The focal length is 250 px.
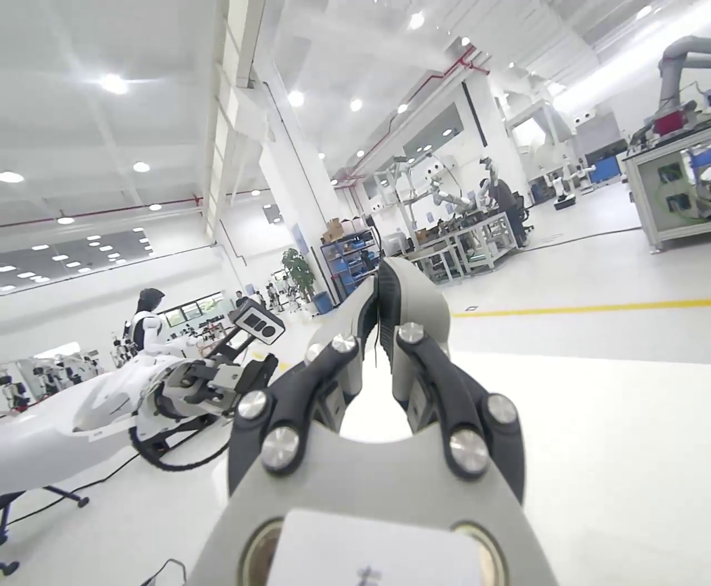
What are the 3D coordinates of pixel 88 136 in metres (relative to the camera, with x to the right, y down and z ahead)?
(-4.830, -2.316, 4.132)

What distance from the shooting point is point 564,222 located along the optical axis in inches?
182.86

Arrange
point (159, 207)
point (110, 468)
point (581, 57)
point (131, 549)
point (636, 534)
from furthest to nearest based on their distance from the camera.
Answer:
point (159, 207) > point (581, 57) > point (110, 468) > point (131, 549) > point (636, 534)

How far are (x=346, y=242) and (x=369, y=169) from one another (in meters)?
3.05

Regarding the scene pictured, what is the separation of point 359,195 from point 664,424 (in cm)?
702.0

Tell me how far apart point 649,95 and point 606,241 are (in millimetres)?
3896

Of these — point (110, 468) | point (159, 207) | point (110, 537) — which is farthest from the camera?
point (159, 207)

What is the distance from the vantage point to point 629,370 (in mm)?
419

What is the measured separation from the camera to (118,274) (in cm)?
573.4

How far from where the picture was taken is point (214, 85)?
4.23m

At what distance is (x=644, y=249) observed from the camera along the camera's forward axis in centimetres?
248.3

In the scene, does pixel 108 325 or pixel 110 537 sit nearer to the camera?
pixel 110 537

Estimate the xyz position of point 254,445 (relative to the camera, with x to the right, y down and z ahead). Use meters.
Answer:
(-0.030, 0.042, 0.061)

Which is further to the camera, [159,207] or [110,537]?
[159,207]

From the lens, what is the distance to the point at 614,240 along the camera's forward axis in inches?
122.43

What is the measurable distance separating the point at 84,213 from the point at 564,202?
10659 mm

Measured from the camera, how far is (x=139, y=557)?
4.281ft

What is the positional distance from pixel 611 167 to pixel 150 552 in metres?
8.30

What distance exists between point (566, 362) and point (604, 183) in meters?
7.08

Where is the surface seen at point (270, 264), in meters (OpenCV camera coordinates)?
(-2.918, -0.271, 6.801)

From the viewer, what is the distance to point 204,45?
3633mm

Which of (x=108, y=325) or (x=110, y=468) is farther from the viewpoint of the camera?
(x=108, y=325)

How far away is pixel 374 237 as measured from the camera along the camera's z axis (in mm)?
5324
